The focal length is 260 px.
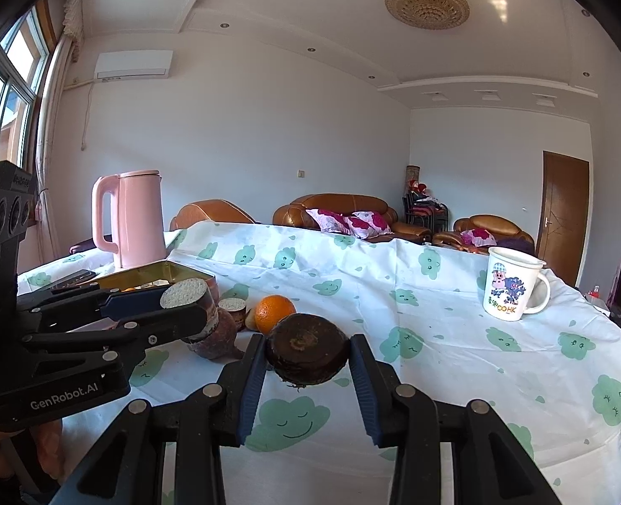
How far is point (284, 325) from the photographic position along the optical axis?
11.4 centimetres

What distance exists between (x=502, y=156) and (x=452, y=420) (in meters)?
4.615

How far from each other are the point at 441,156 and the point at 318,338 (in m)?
4.861

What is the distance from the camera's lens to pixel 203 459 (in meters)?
0.043

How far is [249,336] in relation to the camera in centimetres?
26.1

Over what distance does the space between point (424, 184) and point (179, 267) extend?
15.671 feet

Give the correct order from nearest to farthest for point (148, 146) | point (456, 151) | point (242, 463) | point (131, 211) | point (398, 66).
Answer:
point (242, 463) → point (131, 211) → point (148, 146) → point (398, 66) → point (456, 151)

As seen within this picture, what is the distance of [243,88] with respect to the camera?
7.939 feet

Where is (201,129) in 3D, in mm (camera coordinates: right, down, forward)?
(-1108, -1288, 2267)

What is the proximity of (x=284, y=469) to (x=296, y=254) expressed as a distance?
42.3 cm

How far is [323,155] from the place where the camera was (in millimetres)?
3278

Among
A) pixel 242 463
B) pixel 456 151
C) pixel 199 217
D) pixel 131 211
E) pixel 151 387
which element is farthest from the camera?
pixel 456 151

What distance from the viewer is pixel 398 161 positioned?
428.0cm

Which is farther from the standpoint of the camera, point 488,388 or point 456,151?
point 456,151

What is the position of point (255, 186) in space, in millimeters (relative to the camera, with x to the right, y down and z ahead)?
(-609, -749, 2780)

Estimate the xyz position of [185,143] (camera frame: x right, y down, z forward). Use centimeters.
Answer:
(-123.7, -112.2, 219.5)

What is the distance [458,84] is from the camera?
2755mm

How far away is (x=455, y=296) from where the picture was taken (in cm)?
38.5

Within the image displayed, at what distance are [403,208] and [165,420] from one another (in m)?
4.750

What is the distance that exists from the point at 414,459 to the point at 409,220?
4.371 m

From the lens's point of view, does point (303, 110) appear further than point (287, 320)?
Yes

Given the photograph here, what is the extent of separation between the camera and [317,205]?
303.4cm

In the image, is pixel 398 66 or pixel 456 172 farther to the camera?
pixel 456 172
